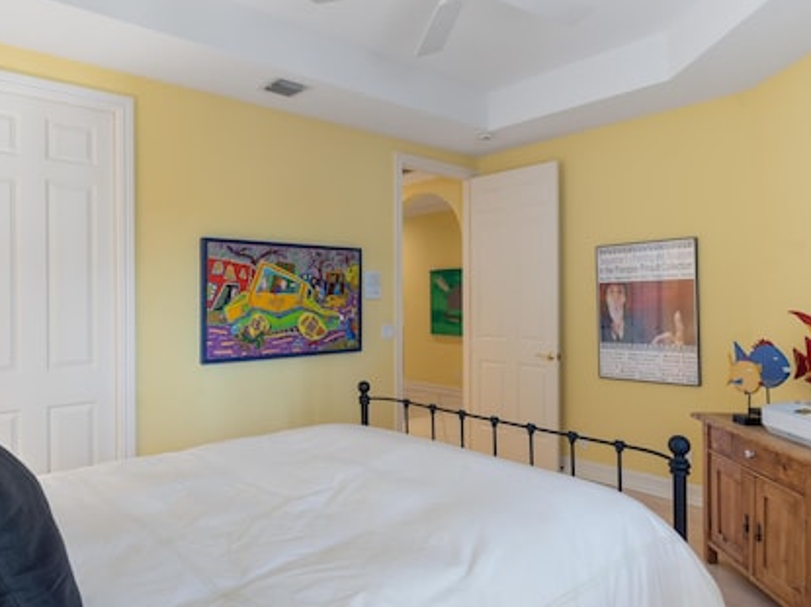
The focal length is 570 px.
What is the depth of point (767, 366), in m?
2.52
